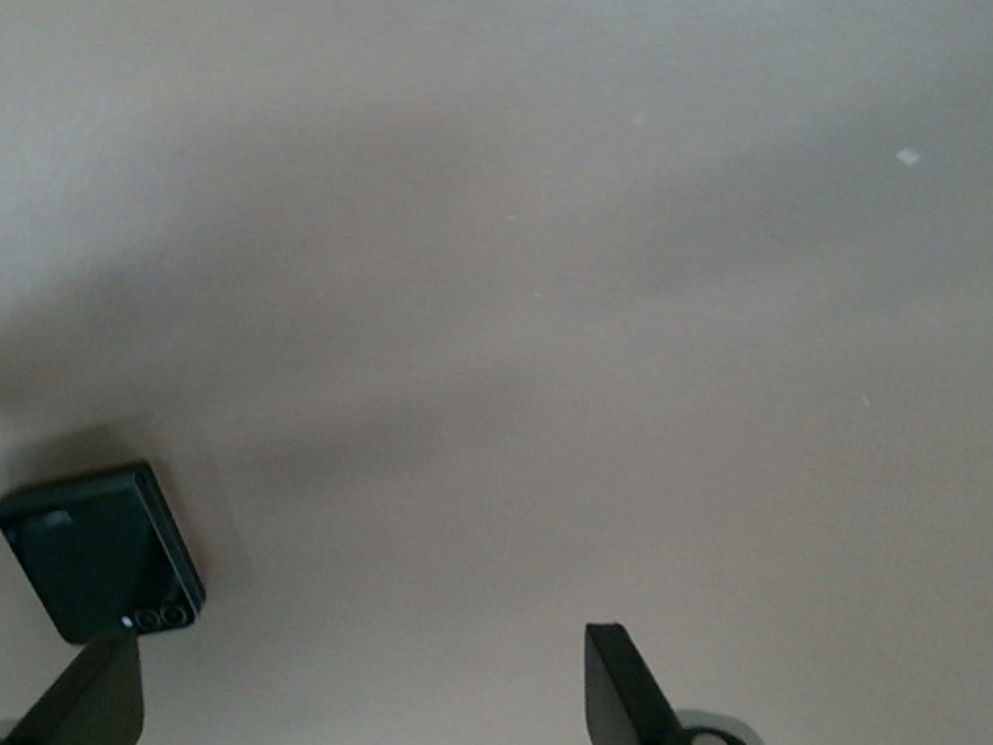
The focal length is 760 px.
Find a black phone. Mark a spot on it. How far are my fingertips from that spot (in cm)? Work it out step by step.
Where the fingertips would meet: at (363, 640), depth ≈ 16.4 cm
Black phone: at (98, 546), depth ≈ 33.1 cm
Ahead = object depth - fingertip depth = 33.1 - 16.4 = 16.7 cm
Right of the fingertips ≈ -12.8 cm
Down from the fingertips ≈ 2.0 cm
Total distance = √(ahead² + right² + down²) = √(16.7² + (-12.8)² + 2.0²) = 21.1 cm
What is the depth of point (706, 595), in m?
0.35
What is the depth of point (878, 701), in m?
0.37
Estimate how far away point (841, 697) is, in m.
0.37
